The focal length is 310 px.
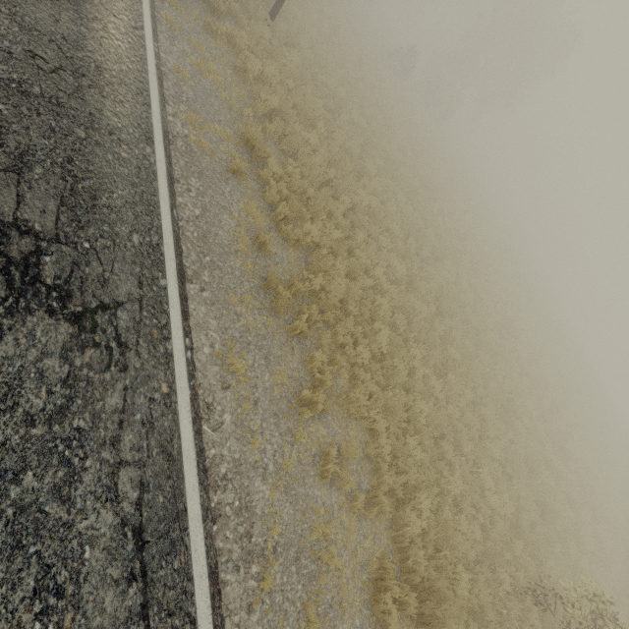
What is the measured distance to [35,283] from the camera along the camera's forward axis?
11.8 ft

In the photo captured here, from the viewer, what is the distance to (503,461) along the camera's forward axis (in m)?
10.1

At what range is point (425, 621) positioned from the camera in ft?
17.8

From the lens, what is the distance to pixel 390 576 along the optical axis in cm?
500

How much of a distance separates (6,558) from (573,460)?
64.3ft

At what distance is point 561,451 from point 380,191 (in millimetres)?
14018

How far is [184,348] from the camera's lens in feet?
14.9

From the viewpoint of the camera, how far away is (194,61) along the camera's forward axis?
8.27 m

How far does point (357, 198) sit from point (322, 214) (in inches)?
103

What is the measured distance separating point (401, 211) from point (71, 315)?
1319 cm

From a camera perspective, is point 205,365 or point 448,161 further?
point 448,161

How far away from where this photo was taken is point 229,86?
29.3ft

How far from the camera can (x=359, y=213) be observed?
34.4ft

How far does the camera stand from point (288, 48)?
13.4m

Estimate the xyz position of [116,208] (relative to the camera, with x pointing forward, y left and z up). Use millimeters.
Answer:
(4711, 2966, 1583)

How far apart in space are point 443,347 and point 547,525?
254 inches

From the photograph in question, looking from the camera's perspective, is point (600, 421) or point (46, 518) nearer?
point (46, 518)

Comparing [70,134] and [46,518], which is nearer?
[46,518]

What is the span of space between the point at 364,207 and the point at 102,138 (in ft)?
27.0

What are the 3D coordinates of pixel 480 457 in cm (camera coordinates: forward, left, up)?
(916, -482, -416)

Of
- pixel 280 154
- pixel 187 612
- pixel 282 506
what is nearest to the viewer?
pixel 187 612

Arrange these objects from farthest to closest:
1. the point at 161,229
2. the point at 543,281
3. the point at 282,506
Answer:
the point at 543,281, the point at 161,229, the point at 282,506
